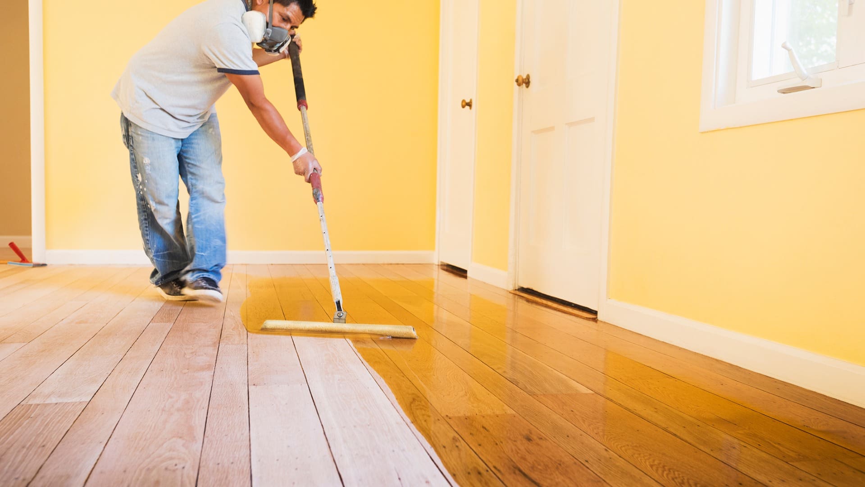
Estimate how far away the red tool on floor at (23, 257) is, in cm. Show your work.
Edges: (8, 243), (45, 266)
True size ≈ 25.7 cm
Size in the image = √((45 - 8)² + (266 - 243)²) = 44 px
Focal length ≈ 630 px
Distance from the camera = focal length · true size / size in the image = 630 · 25.7 / 44 = 368.0 cm
